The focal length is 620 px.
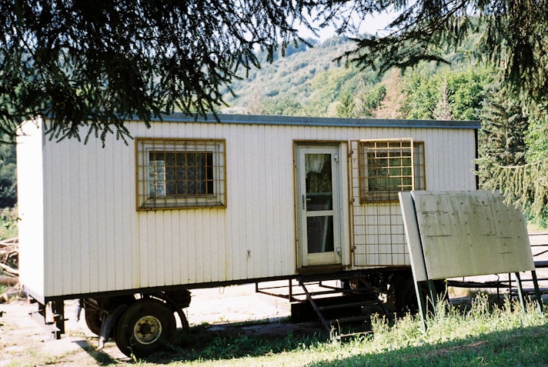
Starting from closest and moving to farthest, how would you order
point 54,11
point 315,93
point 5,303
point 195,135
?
point 54,11 < point 195,135 < point 5,303 < point 315,93

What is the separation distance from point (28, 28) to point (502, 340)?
13.7 feet

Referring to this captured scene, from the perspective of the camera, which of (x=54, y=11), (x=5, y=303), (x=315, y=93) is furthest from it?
(x=315, y=93)

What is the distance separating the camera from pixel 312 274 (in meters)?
7.72

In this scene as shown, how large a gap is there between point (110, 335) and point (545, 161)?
518 cm

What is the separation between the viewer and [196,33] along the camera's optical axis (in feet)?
12.1

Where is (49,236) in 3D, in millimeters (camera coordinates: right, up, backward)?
(-2289, -540, -6480)

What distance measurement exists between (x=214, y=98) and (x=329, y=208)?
13.5 feet

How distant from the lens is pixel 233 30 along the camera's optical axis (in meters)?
3.73

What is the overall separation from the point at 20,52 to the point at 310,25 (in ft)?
5.67

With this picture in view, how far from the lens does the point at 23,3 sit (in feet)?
10.9

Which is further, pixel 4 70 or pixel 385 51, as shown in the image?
pixel 385 51

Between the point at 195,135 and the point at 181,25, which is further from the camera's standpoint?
the point at 195,135

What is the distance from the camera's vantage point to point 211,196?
721cm

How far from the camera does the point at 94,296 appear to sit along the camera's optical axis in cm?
663

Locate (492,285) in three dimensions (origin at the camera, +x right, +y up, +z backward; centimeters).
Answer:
(291, -136, -823)

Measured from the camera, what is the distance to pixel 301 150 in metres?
7.75

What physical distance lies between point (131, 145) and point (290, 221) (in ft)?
6.91

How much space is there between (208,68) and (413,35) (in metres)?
1.60

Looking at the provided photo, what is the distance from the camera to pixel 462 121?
8218mm

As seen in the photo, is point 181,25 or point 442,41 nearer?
point 181,25

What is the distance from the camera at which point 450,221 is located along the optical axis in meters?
7.09

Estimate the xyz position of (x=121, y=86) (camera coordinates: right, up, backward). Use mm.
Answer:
(-910, 580, -3733)
